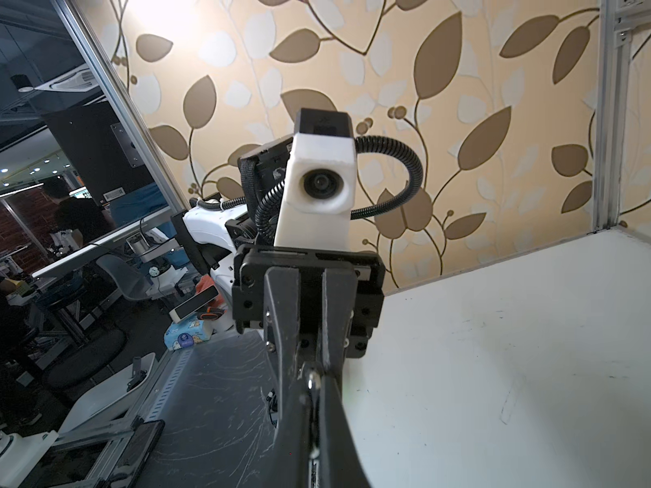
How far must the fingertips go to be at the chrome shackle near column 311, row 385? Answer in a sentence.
From the end effector fingertips to the chrome shackle near column 311, row 385 it is 5 mm.
